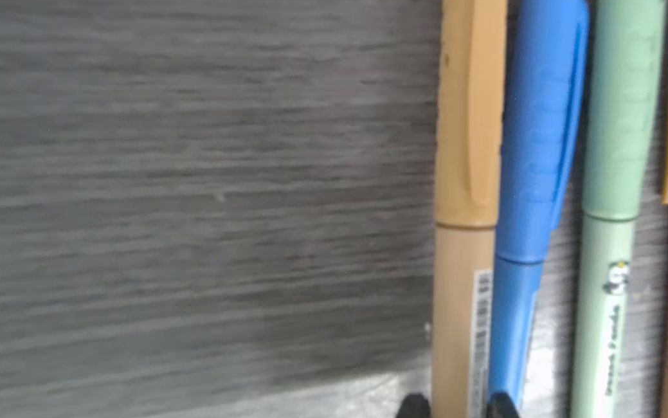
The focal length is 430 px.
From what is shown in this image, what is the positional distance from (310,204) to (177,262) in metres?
0.029

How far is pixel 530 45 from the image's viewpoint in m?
0.079

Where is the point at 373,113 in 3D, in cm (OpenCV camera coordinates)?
(0.9, -2.0, 9.4)

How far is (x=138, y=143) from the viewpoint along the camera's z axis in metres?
0.099

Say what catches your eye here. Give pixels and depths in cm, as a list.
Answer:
- blue pen (521, 308): 9.1 cm
- tan pen (466, 275): 7.9 cm

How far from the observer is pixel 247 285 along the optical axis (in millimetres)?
105

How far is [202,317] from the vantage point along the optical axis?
0.353ft

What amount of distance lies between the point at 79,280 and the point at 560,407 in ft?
0.387

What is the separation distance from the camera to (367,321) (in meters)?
0.107

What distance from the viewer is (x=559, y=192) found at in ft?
0.279

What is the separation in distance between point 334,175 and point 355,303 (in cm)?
2.9

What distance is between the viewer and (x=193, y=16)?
0.302ft

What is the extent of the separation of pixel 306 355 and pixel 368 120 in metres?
0.054

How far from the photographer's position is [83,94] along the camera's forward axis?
0.097 m

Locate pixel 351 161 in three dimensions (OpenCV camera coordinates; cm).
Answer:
(0.5, -1.0, 9.7)
